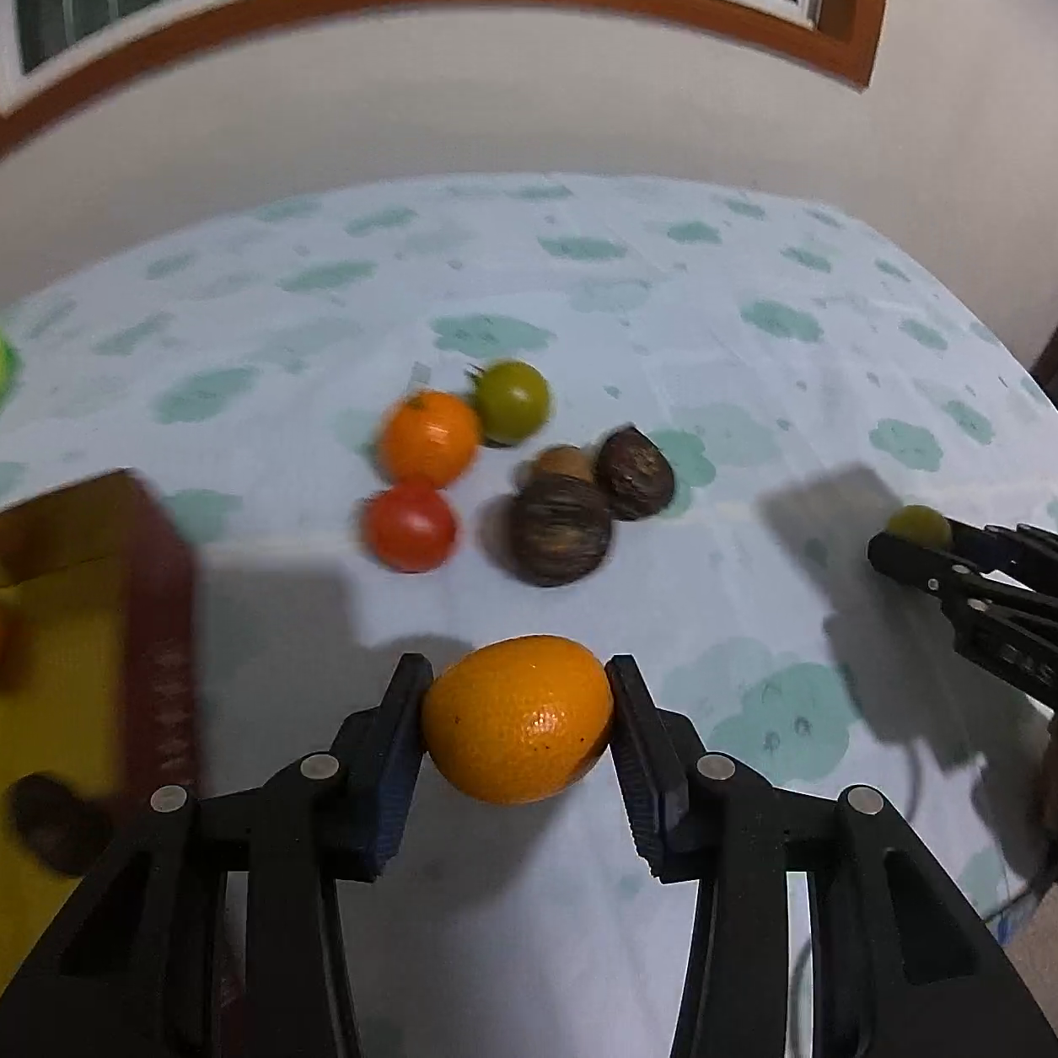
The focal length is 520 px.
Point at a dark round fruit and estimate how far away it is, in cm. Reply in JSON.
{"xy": [561, 515], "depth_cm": 17.3}
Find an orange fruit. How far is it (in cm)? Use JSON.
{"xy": [519, 717], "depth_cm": 9.0}
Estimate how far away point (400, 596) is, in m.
0.182
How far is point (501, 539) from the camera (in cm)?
19.8
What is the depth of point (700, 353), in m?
0.274
